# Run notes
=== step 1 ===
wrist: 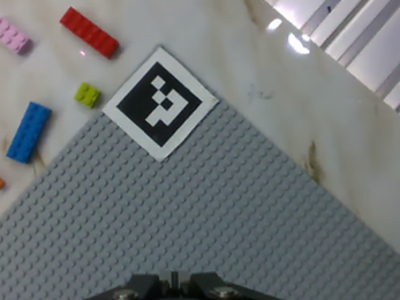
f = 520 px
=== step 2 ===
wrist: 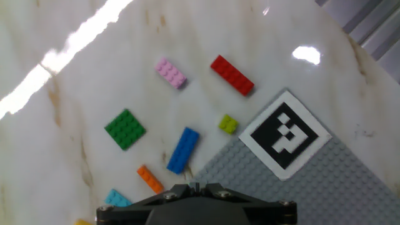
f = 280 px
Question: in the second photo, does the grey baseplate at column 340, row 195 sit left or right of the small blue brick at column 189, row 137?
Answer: right

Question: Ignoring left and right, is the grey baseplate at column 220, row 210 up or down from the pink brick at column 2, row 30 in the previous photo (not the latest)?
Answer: down

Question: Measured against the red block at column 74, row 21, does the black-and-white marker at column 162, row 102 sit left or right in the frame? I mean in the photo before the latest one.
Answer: right

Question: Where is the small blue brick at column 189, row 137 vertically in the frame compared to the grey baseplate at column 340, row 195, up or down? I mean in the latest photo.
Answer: up

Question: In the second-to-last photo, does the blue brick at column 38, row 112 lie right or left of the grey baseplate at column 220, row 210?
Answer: left

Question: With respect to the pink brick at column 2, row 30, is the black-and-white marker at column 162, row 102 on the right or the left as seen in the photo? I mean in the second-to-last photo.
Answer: right

